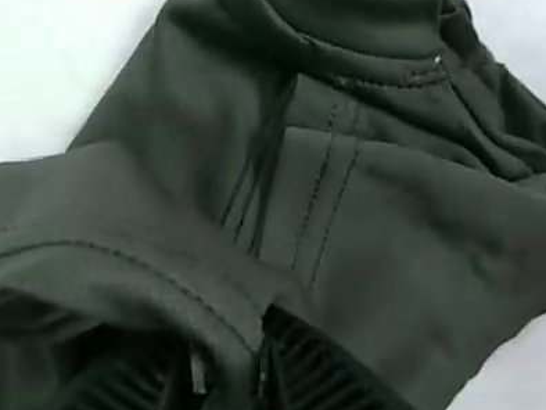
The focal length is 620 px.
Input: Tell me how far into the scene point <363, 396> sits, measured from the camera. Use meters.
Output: 0.098
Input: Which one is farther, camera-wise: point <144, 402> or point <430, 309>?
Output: point <430, 309>
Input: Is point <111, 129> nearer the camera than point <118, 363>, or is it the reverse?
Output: point <118, 363>
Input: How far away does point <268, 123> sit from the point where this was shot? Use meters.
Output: 0.173
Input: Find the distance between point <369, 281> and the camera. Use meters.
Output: 0.169
